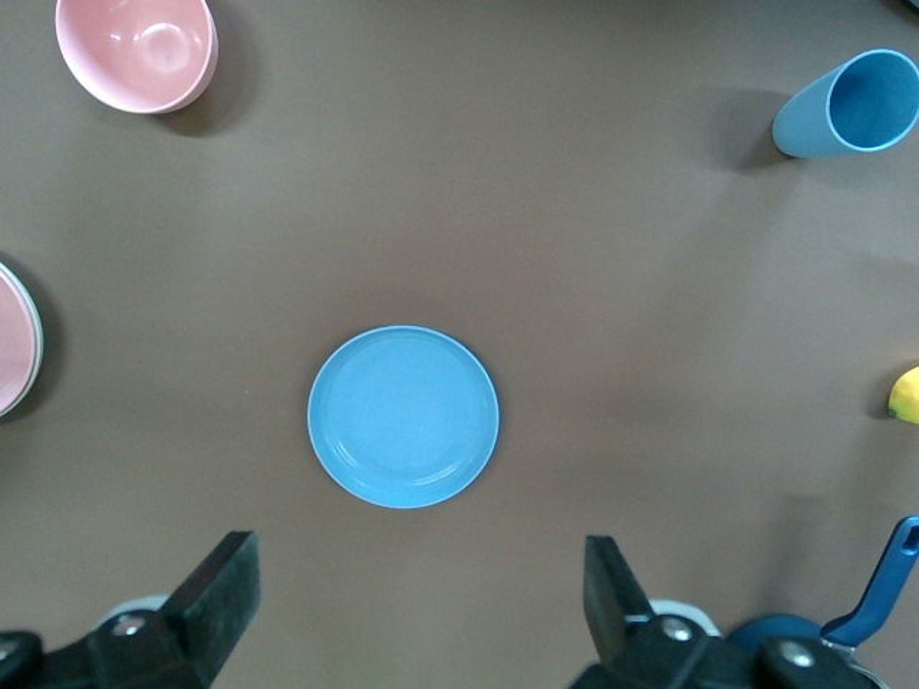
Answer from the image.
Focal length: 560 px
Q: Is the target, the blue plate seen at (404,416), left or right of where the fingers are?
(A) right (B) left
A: B
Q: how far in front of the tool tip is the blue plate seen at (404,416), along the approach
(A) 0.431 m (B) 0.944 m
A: A
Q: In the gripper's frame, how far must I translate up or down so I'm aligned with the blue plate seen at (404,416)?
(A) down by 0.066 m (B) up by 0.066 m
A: A
